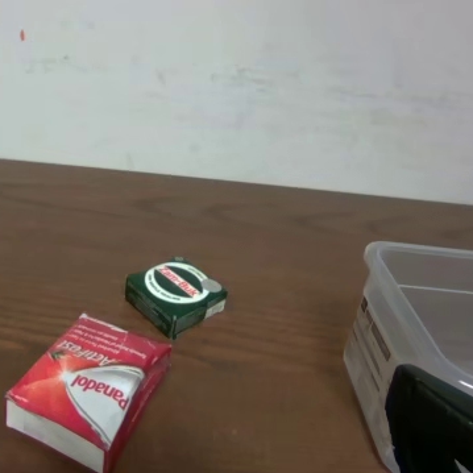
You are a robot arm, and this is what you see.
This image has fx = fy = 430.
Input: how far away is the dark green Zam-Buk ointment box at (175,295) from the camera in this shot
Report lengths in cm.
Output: 34.7 cm
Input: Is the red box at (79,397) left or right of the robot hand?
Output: Left
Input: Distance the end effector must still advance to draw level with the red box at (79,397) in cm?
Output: 11.0 cm
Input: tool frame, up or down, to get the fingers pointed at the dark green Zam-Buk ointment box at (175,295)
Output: Down
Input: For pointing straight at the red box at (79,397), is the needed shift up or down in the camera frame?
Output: Down
